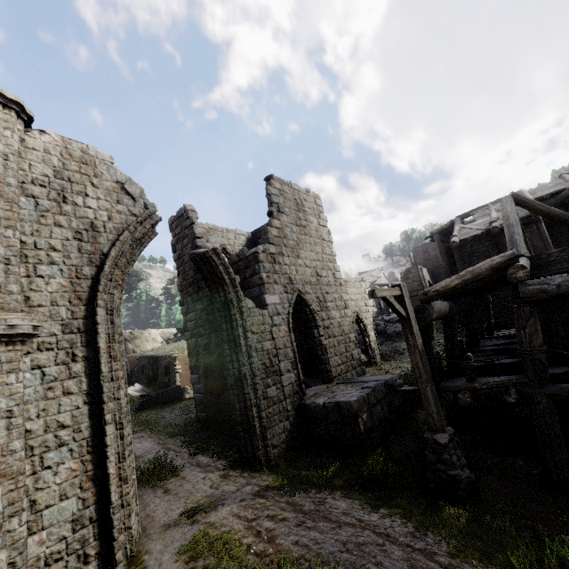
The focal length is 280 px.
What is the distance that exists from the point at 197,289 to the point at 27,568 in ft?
32.5

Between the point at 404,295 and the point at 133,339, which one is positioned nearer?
the point at 404,295

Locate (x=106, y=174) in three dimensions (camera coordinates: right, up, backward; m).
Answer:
(-4.66, 2.87, -7.43)

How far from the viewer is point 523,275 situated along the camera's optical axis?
659cm

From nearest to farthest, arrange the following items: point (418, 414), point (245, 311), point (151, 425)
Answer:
point (245, 311)
point (418, 414)
point (151, 425)

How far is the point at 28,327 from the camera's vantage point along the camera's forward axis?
522 centimetres

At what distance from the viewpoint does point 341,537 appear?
5.30 metres

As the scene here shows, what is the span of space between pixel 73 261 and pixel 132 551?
6.00 meters

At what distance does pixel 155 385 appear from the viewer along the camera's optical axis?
2341 cm

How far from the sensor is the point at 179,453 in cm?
988

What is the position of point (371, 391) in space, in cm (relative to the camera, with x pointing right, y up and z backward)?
(292, -361, -958)

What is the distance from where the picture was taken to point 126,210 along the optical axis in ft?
24.8

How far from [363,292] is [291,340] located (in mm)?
10013

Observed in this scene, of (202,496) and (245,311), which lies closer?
(202,496)

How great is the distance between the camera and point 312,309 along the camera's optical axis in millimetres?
12438

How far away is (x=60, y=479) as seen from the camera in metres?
5.18

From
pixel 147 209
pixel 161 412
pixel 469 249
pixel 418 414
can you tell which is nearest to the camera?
pixel 147 209

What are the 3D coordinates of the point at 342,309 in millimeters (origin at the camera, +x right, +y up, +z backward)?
(2947, -1282, -14398)

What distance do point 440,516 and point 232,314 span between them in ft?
22.7

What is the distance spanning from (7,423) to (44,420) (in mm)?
544

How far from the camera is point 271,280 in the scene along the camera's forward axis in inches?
434

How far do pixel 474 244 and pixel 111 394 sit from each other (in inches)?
911
